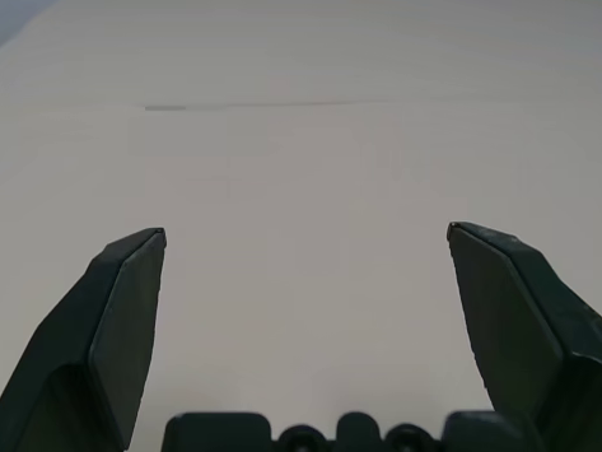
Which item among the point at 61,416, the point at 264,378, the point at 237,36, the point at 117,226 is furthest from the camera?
the point at 237,36

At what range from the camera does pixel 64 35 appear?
57.6 centimetres

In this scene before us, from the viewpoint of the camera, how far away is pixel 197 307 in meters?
0.226

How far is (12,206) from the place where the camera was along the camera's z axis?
0.944ft

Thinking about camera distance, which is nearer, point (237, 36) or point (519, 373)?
point (519, 373)

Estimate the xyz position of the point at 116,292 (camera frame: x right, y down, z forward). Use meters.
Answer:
(-0.035, 0.012, 0.092)

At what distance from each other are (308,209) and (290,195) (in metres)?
0.020

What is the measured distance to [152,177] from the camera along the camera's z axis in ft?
1.068

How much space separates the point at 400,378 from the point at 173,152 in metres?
0.234

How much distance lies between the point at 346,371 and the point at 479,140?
250mm

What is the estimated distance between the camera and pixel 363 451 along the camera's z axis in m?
0.060

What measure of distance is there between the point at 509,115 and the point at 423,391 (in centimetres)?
30.2

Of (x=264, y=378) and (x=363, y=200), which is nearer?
(x=264, y=378)

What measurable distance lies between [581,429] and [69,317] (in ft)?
0.275

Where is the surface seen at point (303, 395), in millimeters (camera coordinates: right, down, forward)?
(1, 64, 189)

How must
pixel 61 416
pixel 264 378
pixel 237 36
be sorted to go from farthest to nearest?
pixel 237 36
pixel 264 378
pixel 61 416

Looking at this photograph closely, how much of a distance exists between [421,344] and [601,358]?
0.143 m

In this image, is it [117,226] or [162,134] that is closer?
[117,226]

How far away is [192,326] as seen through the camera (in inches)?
8.49

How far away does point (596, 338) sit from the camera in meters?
0.080

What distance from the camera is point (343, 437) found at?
62 mm

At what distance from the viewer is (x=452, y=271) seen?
258 mm

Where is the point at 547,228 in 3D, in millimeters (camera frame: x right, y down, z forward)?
(142, 1, 297)
